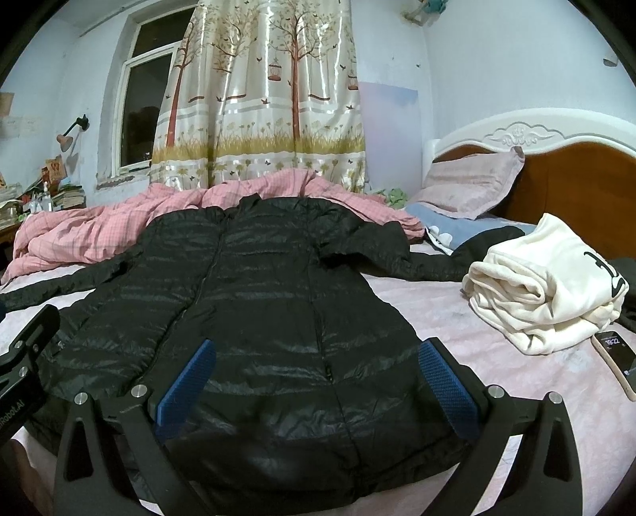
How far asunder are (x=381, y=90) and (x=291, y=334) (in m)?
1.516

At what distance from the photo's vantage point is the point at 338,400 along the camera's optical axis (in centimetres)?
15.9

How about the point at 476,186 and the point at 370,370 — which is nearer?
the point at 370,370

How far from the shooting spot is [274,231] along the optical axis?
551mm

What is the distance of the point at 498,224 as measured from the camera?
55.0cm

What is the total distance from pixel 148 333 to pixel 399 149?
1.488 m

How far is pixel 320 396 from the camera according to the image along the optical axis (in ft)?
0.541

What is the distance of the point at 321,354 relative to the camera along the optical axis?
0.219 meters

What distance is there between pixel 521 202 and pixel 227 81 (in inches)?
60.83

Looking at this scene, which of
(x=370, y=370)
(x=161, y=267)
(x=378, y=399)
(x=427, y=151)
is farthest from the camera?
(x=427, y=151)

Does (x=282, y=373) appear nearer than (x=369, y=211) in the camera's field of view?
Yes

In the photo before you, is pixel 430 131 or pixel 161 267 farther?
pixel 430 131

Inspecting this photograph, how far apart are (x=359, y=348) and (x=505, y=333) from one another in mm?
207

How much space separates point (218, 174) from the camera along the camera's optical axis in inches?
46.11

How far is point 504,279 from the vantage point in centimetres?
24.7

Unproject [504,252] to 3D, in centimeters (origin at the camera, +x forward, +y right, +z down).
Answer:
(28.3, 27.4, -1.1)

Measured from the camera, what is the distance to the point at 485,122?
0.793 meters

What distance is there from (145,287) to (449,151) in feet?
4.553

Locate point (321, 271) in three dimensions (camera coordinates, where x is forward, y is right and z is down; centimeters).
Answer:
(44.4, 0.6, 2.4)

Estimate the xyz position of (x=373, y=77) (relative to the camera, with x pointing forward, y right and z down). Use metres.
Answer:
(1.171, 0.336, -1.106)

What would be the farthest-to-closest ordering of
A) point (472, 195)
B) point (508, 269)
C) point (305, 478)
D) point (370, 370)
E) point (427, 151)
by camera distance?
point (427, 151) → point (472, 195) → point (508, 269) → point (370, 370) → point (305, 478)

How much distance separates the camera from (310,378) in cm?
18.7

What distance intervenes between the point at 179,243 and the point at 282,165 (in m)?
0.798
